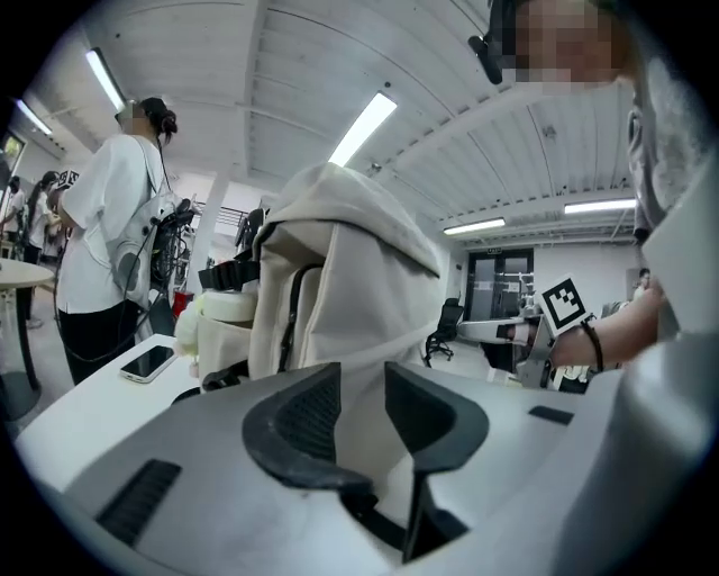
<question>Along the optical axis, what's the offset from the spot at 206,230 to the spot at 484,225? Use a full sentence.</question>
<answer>The extra depth of the spot at 484,225 over the spot at 206,230 is 1.4 ft.</answer>
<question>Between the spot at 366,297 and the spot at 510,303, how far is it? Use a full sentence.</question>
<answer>The distance from the spot at 510,303 to the spot at 366,297 is 16.3 ft.</answer>
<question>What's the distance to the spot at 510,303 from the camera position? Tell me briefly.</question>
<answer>The depth of the spot at 510,303 is 11.2 ft.</answer>
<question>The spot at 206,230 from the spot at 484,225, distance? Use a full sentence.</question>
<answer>The segment joining the spot at 206,230 and the spot at 484,225 has a length of 15.6 ft.</answer>
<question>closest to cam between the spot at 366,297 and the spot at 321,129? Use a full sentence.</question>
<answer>Checking the spot at 366,297 against the spot at 321,129, the one with less depth is the spot at 366,297.</answer>
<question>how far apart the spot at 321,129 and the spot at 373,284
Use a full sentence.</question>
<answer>The direct distance between the spot at 321,129 and the spot at 373,284 works out to 8.2 ft.</answer>
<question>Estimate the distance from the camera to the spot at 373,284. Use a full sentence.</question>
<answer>From the viewpoint of this photo, the spot at 373,284 is 0.6 ft away.</answer>
